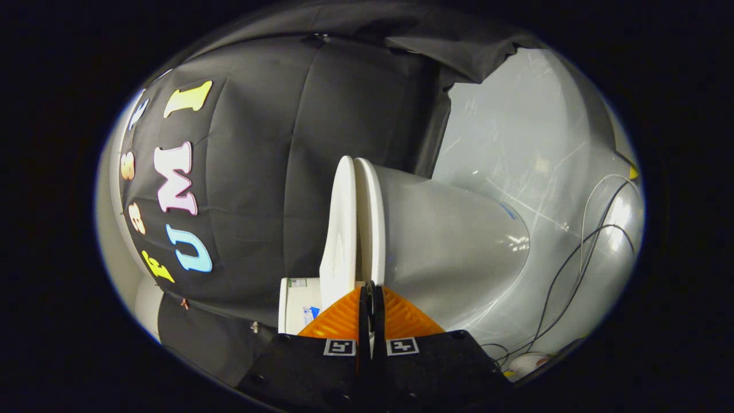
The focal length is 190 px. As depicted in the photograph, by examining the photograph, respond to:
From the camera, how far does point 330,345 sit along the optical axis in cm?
6.4

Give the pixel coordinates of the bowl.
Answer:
(453, 241)

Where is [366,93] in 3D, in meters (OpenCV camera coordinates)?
(-0.019, -0.520, 0.572)

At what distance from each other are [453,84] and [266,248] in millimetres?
1226

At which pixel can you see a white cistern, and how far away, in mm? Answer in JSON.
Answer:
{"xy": [298, 304], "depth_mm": 479}

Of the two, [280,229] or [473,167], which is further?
[280,229]

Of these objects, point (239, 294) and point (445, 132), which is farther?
point (239, 294)

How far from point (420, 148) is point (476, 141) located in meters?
0.26

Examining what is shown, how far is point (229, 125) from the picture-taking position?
479 millimetres

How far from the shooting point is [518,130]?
0.35 m

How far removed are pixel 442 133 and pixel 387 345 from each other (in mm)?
816

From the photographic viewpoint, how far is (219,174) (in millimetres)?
553

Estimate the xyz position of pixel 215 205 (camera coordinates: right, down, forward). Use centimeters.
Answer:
(-67.0, -4.5, 59.9)

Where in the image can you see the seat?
(371, 221)

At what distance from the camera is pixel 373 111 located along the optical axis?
0.61 m

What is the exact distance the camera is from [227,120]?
1.530 feet

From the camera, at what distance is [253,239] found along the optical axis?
0.71 meters

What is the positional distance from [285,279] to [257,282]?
1.400 ft

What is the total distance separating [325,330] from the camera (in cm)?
8.2

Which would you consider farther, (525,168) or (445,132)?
(445,132)
